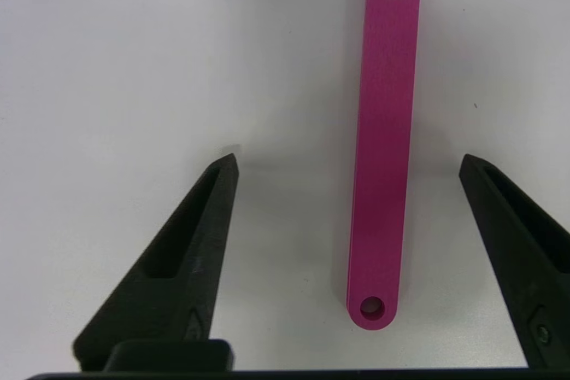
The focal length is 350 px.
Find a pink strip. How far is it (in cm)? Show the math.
Location: (391, 10)
Opposite edges: (356, 155), (408, 159)
Apparent size = √((408 − 356)² + (159 − 155)²) = 52 px
True size ≈ 1.8 cm
Depth = focal length × true size ÷ apparent size = 350 × 1.8 ÷ 52 = 12.1 cm
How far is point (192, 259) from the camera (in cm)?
7.8
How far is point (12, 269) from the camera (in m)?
0.137
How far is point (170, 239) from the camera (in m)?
0.085
